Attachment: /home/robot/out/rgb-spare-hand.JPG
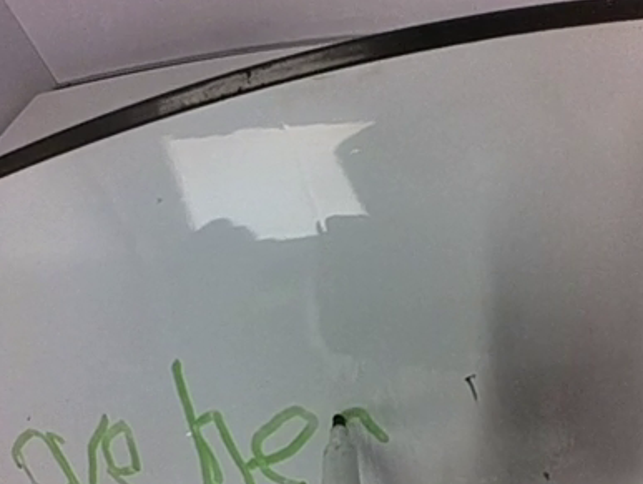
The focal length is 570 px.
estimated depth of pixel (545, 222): 12cm.
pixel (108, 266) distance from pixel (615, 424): 14cm.
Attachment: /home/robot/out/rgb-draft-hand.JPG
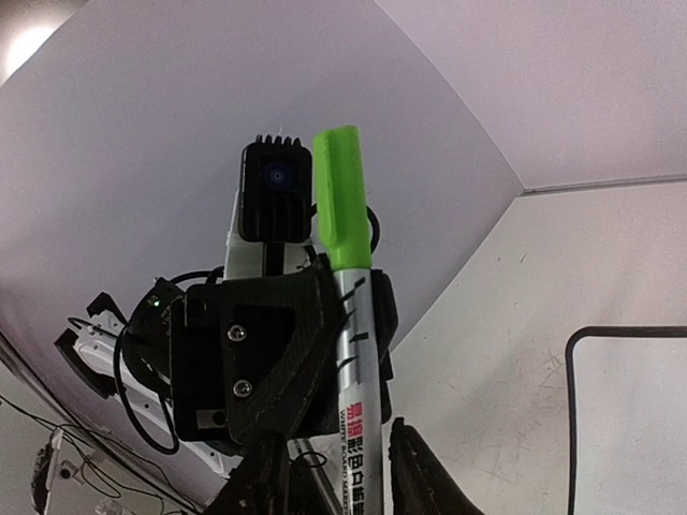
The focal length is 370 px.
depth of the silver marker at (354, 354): 8cm.
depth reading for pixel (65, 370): 56cm.
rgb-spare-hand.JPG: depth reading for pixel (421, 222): 12cm.
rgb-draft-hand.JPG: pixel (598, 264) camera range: 46cm.
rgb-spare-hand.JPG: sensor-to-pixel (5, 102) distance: 74cm.
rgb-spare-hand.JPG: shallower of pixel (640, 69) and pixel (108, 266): Pixel (640, 69).
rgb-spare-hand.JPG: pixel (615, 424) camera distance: 13cm.
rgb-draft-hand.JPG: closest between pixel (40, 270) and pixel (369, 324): Pixel (369, 324).
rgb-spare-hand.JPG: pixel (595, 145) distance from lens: 11cm.
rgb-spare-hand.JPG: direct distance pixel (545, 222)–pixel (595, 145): 2cm.
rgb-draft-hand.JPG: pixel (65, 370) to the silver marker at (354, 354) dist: 73cm.
